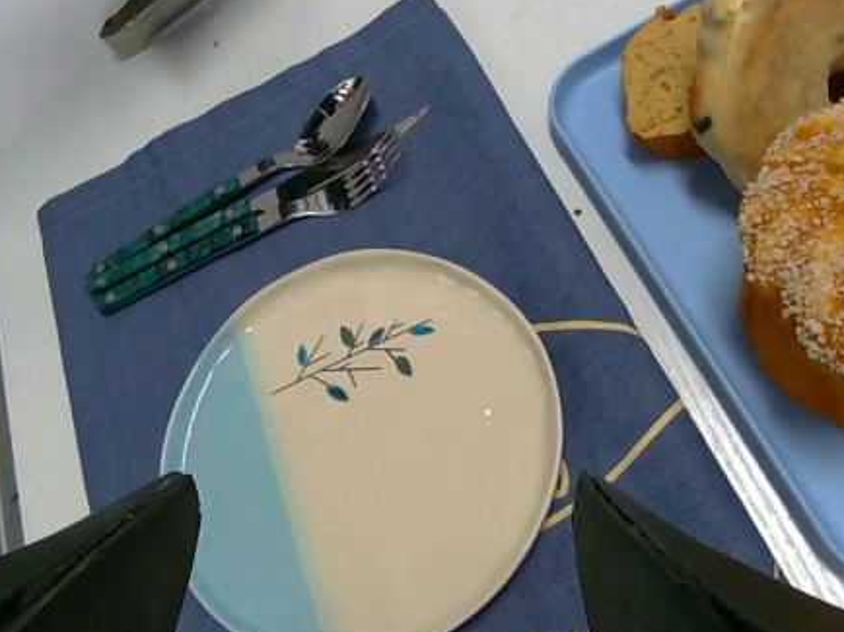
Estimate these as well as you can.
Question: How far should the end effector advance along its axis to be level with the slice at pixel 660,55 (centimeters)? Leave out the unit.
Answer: 29.0

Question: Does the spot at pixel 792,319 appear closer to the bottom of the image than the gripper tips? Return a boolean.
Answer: false

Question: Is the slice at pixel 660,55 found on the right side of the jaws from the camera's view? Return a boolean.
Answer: true

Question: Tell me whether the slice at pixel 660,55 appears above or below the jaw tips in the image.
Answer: above

